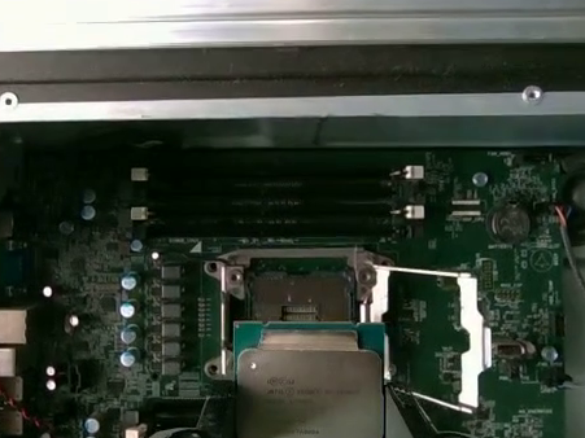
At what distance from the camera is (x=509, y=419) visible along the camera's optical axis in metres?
0.285

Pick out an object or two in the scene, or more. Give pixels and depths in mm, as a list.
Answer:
- cpu cover [432,337]: 284 mm

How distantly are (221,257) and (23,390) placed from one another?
12.5cm

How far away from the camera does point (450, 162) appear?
0.283 metres

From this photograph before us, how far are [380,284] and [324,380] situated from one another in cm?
12.9

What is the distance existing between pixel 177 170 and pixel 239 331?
150mm

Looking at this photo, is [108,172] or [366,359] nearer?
[366,359]

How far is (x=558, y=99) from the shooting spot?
0.133 metres

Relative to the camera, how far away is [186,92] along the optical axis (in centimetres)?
13.2

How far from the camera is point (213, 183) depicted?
280 mm

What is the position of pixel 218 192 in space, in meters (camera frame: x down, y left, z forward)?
(-0.015, 0.041, 0.280)

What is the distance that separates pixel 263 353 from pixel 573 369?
232mm

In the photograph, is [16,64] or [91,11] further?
[91,11]

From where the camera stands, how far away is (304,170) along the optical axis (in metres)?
0.281

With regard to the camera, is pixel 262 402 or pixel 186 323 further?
pixel 186 323

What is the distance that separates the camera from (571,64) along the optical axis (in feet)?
0.434

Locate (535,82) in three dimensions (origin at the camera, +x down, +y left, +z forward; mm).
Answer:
(-35, -63, 133)

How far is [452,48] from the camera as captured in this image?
5.16 inches
